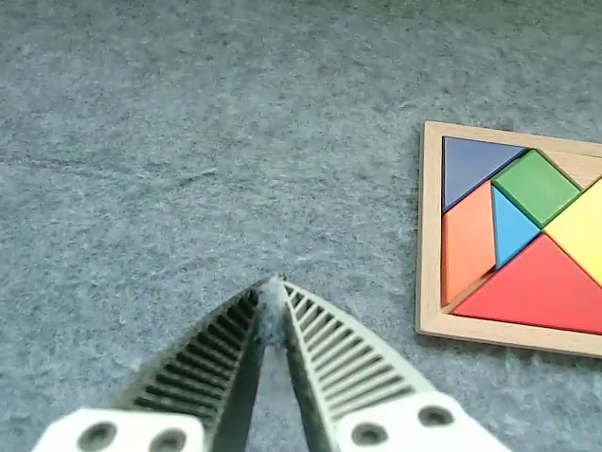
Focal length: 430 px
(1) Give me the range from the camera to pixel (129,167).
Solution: Around 9.3 inches.
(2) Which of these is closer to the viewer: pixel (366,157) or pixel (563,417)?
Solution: It's pixel (563,417).
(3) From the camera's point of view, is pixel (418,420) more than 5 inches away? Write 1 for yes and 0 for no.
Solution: 0
